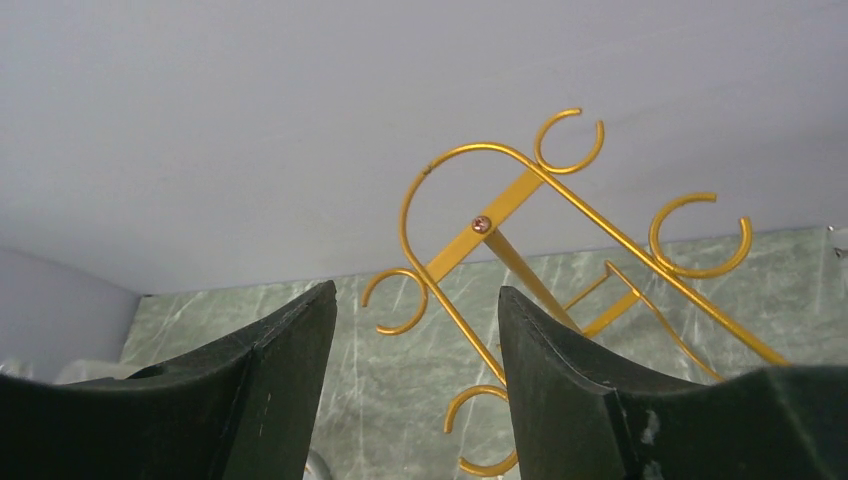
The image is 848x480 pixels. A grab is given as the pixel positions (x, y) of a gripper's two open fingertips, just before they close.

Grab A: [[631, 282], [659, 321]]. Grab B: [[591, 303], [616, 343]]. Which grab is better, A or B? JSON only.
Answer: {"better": "B", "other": "slips"}

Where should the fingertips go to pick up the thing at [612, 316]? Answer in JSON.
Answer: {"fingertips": [[595, 298], [633, 336]]}

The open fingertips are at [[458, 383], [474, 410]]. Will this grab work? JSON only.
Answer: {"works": true}

